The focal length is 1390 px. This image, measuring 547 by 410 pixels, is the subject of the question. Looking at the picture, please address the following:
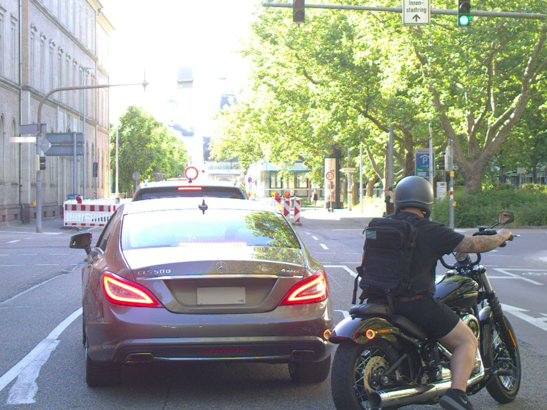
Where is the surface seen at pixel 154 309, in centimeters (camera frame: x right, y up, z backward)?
(-83, -72, -964)

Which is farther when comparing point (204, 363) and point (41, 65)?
point (41, 65)

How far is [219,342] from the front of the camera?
9568 mm

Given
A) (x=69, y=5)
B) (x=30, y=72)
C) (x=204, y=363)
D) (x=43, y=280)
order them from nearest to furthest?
(x=204, y=363) < (x=43, y=280) < (x=30, y=72) < (x=69, y=5)

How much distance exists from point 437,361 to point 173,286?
2029 millimetres

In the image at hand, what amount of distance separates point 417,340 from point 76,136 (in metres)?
56.9

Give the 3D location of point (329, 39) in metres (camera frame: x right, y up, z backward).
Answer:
(3.02, 8.91, -75.30)

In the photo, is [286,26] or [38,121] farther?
[286,26]

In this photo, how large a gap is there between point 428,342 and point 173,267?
6.29 feet

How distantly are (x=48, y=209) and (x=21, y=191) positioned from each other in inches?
202

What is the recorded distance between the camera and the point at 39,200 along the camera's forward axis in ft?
199

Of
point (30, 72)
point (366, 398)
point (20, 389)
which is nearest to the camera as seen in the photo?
point (366, 398)

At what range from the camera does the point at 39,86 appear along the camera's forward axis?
60409 millimetres

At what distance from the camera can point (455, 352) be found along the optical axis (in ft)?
29.0

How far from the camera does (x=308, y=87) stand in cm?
7724

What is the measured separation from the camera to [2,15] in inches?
2112

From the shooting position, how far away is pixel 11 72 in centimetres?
5519

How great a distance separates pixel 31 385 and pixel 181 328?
1933mm

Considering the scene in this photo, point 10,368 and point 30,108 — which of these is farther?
point 30,108

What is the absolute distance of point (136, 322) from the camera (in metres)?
9.58

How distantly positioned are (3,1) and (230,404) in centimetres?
4558

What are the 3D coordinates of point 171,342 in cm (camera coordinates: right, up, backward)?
(-70, -94, -952)

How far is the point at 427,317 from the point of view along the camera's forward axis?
875 cm
